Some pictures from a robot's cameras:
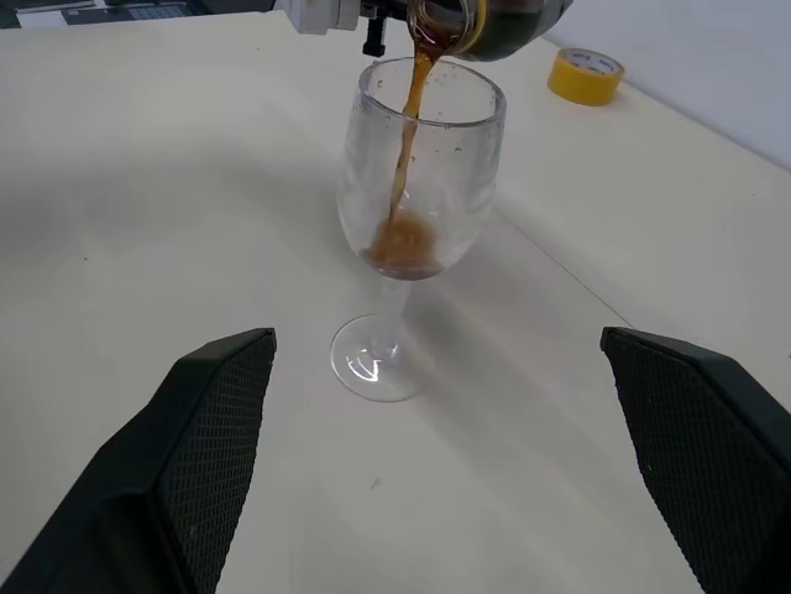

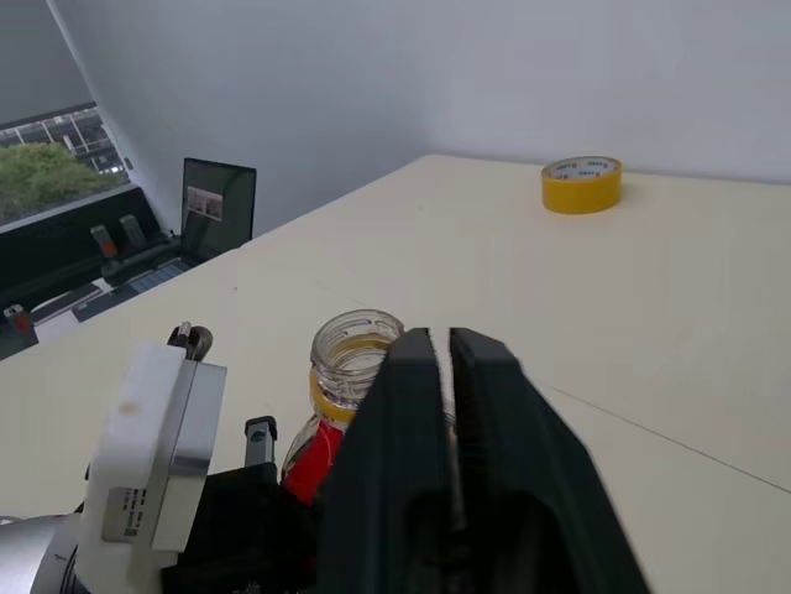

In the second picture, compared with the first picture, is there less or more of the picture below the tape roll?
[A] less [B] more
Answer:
A
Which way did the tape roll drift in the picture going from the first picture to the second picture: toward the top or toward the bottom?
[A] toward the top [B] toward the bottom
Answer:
B
